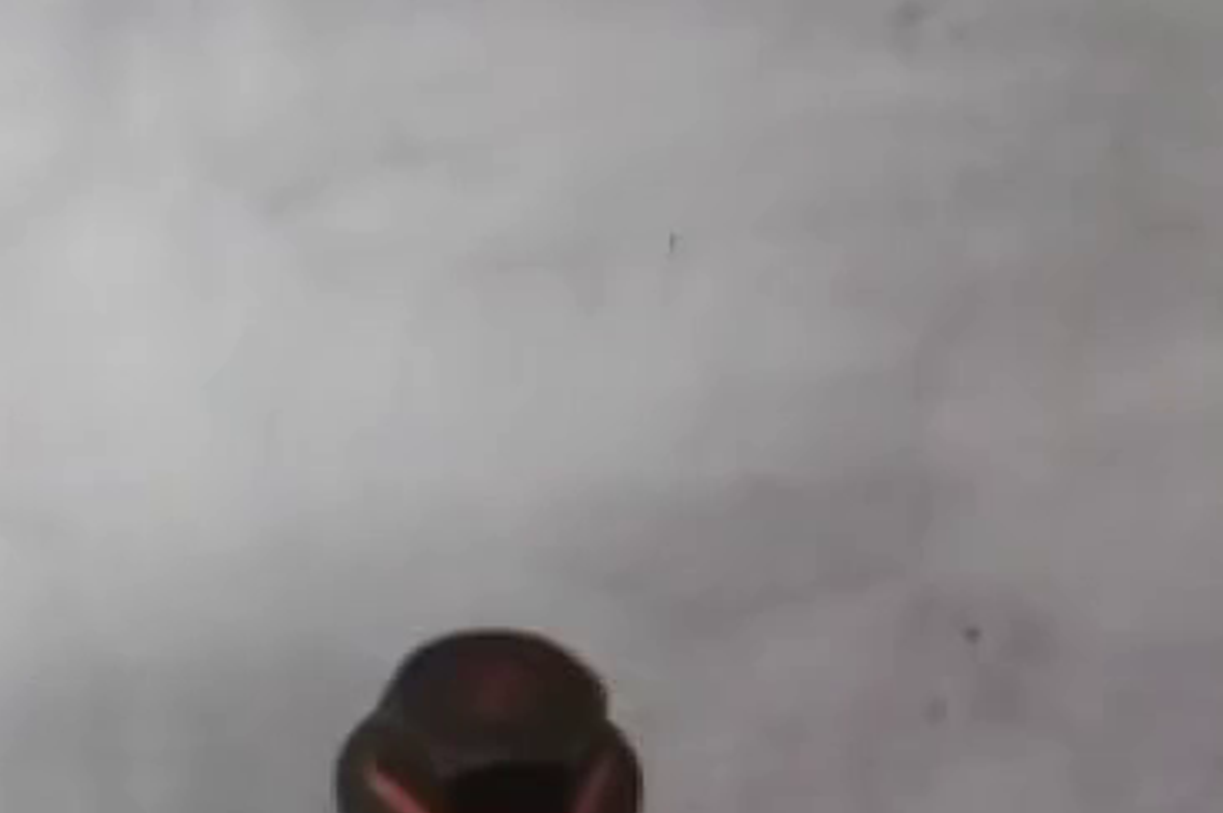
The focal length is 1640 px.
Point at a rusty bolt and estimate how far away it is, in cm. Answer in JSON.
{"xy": [491, 778], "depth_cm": 10.1}
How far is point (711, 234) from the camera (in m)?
0.13
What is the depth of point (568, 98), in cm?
12.9
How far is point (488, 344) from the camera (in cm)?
13.4
